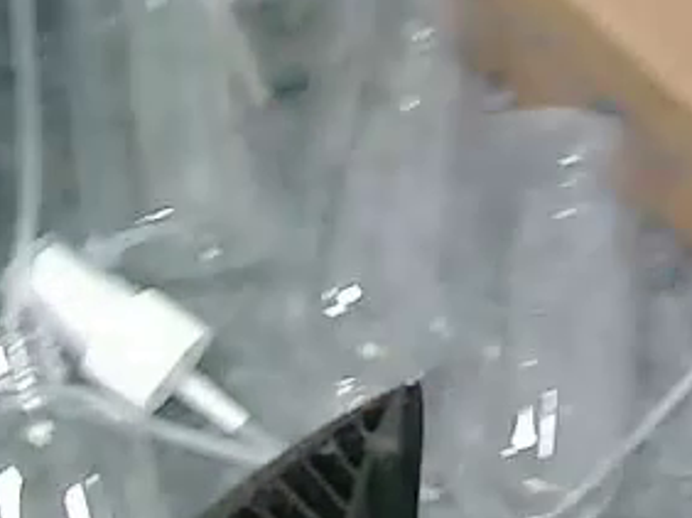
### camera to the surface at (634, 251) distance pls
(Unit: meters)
0.294 meters

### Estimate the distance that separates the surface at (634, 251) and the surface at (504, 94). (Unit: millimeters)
58 millimeters

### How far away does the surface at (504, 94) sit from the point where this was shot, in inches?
12.1 inches

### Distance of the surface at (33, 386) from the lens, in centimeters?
25.9 centimeters

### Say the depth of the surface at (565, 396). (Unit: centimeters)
27.6 centimeters

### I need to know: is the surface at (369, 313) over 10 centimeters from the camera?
yes

